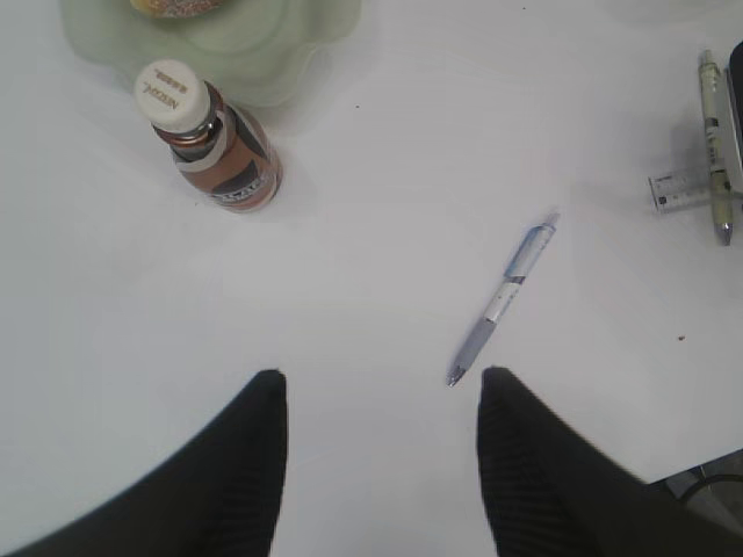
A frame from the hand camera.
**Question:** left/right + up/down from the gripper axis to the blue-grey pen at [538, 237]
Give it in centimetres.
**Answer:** right 11.7 cm and down 6.2 cm

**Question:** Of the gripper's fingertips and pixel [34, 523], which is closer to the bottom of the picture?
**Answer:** pixel [34, 523]

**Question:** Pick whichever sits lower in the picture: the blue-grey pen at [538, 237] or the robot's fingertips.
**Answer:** the robot's fingertips

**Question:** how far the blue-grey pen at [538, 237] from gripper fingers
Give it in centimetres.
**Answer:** 32.5 cm

